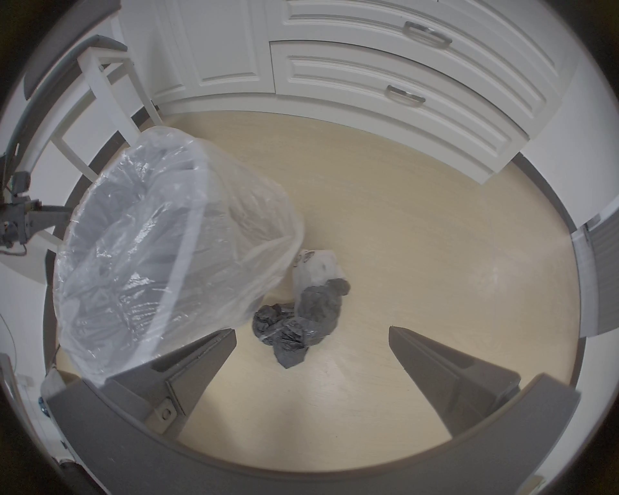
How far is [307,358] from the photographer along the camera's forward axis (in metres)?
0.258

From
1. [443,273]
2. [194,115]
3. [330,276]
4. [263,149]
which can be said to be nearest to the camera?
[330,276]

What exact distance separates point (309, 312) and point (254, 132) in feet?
1.885

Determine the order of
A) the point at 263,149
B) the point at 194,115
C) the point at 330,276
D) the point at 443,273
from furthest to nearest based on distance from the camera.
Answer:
the point at 194,115, the point at 263,149, the point at 443,273, the point at 330,276

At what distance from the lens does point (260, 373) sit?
0.807 feet

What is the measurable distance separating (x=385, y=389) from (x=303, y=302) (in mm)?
236

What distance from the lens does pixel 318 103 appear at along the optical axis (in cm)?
44.3

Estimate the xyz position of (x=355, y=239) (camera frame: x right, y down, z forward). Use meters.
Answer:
(0.096, -0.018, 0.339)

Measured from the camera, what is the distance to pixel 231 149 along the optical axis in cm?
44.6

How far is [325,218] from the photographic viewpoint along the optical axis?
1.170 feet

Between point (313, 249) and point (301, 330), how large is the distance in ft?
0.527

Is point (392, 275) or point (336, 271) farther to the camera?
point (392, 275)

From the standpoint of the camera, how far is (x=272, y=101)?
18.83 inches

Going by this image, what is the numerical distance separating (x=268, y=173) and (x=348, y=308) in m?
0.372

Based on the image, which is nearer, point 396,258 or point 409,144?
point 396,258

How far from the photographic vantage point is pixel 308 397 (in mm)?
231

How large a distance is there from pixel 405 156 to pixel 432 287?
15.74 inches

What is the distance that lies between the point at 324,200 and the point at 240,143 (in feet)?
1.144

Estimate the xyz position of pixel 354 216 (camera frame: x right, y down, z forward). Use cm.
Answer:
(10.0, -7.1, 36.0)

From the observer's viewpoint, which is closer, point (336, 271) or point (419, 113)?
point (336, 271)

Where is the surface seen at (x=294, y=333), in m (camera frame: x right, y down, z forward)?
(-0.022, 0.125, 0.229)

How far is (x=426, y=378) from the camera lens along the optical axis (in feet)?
0.170

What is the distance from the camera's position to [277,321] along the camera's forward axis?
0.780ft
